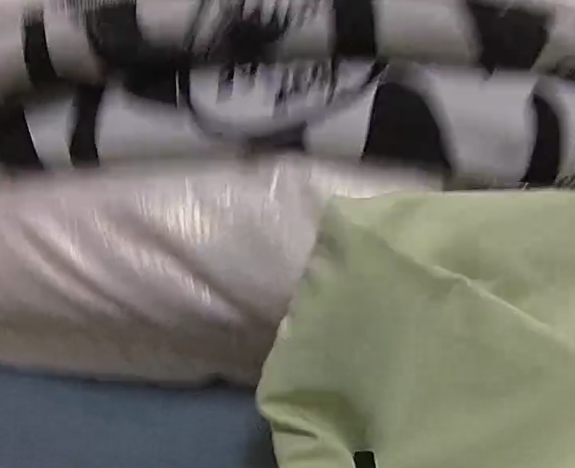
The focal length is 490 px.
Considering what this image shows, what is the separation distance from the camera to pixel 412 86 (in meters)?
0.113

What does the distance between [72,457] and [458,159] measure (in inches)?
6.47

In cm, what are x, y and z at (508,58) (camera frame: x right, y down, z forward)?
(5.4, -4.8, 11.3)

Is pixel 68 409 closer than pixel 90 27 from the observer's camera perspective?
No

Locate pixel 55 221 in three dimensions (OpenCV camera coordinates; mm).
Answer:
(-62, -6, 123)

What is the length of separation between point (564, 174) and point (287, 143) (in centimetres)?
7.6

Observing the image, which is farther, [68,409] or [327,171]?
[68,409]

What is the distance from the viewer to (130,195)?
0.392 feet

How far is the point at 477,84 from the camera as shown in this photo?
114 mm

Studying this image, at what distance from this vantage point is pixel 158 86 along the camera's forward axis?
11.4 cm

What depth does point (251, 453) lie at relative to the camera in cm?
17.5

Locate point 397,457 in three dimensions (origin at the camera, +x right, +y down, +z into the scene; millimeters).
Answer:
(28, 57, 116)

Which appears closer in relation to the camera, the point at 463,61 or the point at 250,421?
the point at 463,61

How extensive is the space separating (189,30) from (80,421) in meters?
0.145

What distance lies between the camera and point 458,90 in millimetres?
113

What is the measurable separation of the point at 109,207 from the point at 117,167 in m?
0.010

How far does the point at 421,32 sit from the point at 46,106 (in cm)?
9.6

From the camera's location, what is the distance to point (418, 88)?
113 mm

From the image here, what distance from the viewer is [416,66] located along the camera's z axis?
113 millimetres

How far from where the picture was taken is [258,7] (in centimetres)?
10.6

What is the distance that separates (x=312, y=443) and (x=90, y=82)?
106mm
